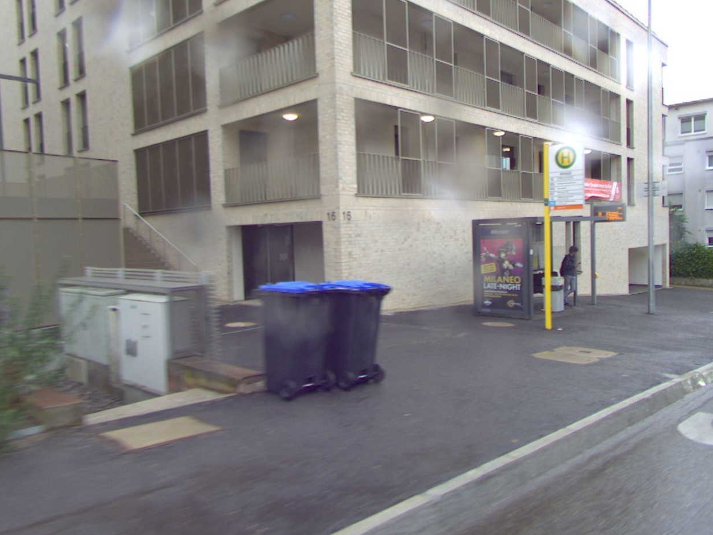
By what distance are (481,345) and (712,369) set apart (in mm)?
3079

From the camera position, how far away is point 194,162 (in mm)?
17998

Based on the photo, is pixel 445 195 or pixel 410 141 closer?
pixel 410 141

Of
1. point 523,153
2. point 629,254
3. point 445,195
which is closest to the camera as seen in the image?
point 445,195

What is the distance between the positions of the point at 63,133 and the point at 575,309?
22364 mm

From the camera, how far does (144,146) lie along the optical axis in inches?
798

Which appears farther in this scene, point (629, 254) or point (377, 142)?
point (629, 254)

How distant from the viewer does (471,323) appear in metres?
12.0

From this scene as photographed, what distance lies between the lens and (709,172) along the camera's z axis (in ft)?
135

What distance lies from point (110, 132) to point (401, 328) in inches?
634

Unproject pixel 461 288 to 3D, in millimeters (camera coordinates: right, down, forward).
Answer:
(3222, 604, 17715)

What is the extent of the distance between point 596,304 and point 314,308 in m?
14.1

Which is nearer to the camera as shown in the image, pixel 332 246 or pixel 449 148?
pixel 332 246

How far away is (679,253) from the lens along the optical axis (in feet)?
134

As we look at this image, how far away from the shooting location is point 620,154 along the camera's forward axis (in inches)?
1123

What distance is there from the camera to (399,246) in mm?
15435

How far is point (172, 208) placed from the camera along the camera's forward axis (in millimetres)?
19455

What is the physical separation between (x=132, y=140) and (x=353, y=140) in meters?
10.6

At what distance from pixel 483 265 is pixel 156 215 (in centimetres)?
1159

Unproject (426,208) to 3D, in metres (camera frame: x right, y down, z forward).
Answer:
(1.98, -1.61, 16.30)

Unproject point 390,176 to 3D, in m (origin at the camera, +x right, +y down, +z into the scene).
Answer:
(1.05, -2.74, 17.71)

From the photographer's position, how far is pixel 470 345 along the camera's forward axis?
894cm

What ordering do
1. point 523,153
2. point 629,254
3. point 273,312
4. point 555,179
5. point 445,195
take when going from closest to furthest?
point 273,312 → point 555,179 → point 445,195 → point 523,153 → point 629,254
